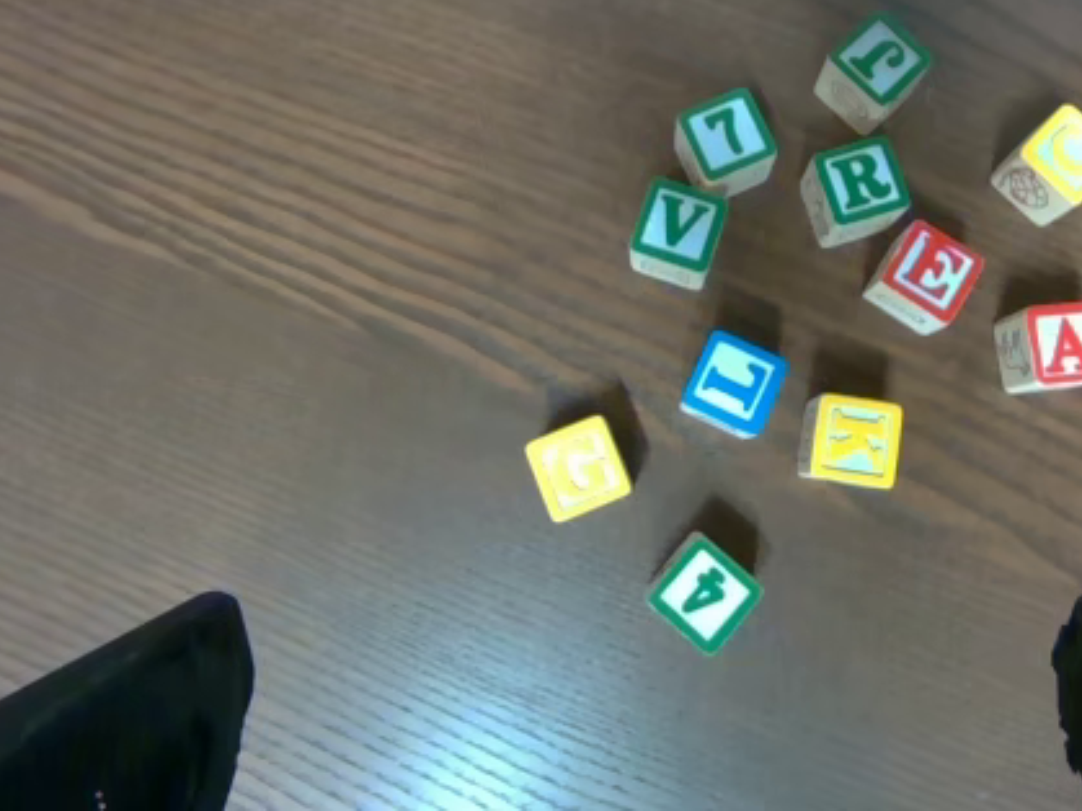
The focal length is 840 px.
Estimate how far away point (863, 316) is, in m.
0.336
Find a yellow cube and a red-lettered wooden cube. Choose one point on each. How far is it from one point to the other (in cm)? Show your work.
Yellow cube: pixel (574, 458), depth ≈ 29.8 cm
Red-lettered wooden cube: pixel (930, 269), depth ≈ 30.7 cm
Offset in the image plane ≈ 14.6 cm
Depth offset = 30.7 - 29.8 = 0.9 cm
Distance = sqrt(offset in the image plane^2 + depth offset^2) = sqrt(14.6^2 + 0.9^2) = 14.6 cm
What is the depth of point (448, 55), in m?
0.354
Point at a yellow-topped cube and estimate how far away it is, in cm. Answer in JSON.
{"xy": [1057, 169], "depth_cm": 31.3}
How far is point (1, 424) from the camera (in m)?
0.331
